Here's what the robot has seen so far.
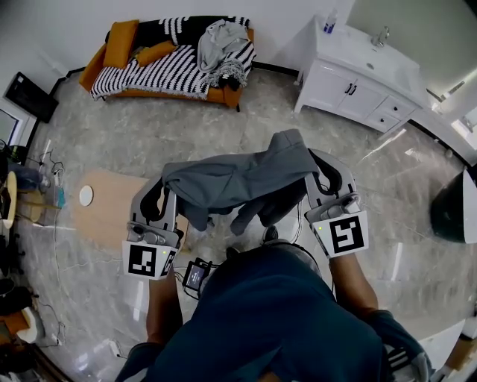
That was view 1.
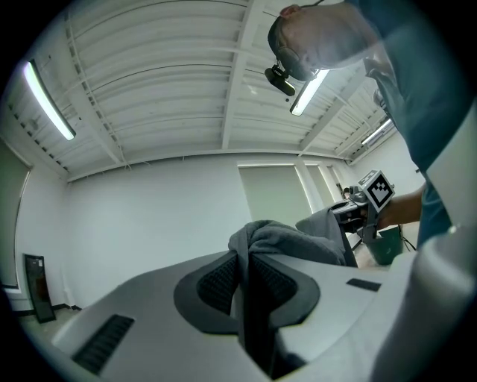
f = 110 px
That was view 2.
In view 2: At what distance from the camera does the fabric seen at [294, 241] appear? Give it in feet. 0.3 feet.
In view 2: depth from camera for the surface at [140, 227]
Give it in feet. 4.2 feet.
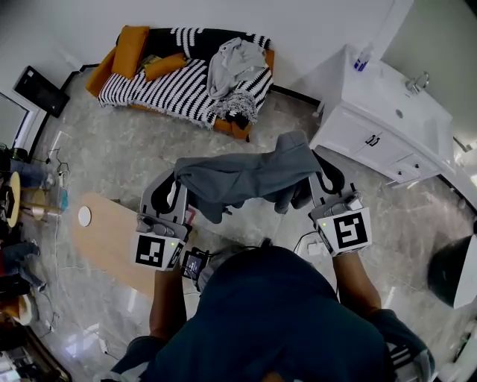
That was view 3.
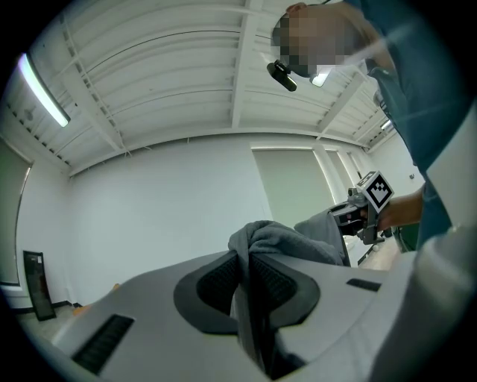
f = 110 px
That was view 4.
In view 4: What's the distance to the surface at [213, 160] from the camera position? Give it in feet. 5.1 feet.
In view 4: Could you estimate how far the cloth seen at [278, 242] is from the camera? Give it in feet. 0.3 feet.
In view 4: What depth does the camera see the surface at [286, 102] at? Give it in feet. 4.7 feet.
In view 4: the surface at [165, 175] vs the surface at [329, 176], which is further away The surface at [329, 176].
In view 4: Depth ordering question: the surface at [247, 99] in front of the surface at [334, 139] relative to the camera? Yes.
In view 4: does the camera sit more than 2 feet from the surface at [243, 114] Yes.
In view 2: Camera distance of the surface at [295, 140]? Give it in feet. 7.6 feet.
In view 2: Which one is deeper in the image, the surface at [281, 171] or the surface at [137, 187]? The surface at [281, 171].
